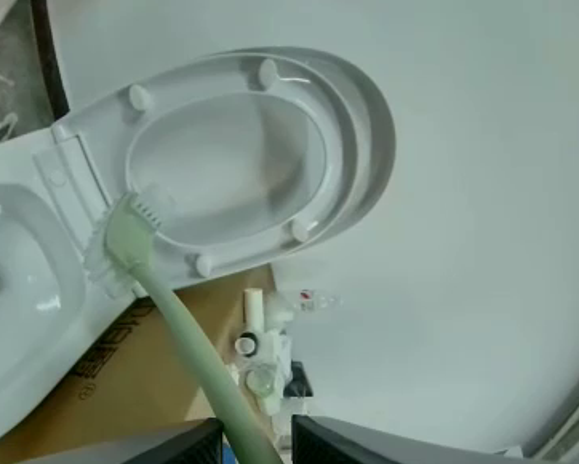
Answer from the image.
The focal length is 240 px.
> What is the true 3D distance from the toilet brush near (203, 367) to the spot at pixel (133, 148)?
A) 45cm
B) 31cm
A
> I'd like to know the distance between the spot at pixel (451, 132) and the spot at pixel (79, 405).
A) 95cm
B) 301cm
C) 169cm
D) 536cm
A
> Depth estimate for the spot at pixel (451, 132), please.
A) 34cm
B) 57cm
B
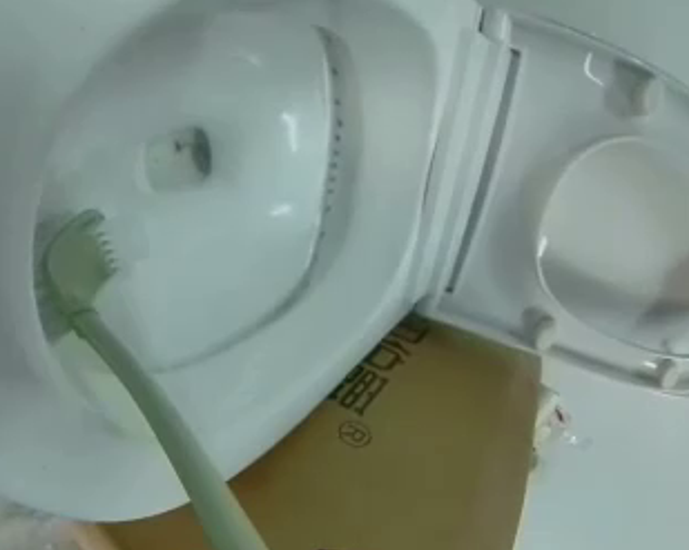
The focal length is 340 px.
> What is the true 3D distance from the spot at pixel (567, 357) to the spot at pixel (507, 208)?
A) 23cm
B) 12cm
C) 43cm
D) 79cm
A
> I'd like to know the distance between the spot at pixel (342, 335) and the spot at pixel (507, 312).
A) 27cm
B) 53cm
A
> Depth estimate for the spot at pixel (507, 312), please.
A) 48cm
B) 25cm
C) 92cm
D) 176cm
A
